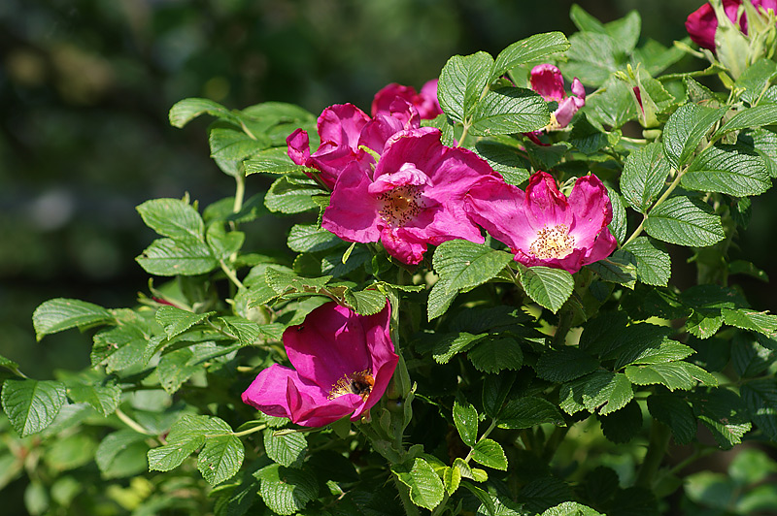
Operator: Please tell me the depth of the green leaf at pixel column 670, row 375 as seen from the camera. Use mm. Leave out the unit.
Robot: 503
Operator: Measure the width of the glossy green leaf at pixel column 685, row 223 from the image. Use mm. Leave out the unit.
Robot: 21
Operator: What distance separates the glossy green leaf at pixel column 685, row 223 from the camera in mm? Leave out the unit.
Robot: 527
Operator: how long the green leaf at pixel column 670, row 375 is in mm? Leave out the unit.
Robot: 40
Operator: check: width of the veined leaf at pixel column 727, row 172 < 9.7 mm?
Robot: no
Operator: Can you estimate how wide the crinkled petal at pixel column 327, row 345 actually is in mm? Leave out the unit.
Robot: 36
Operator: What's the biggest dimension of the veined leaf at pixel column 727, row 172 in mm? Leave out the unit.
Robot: 38
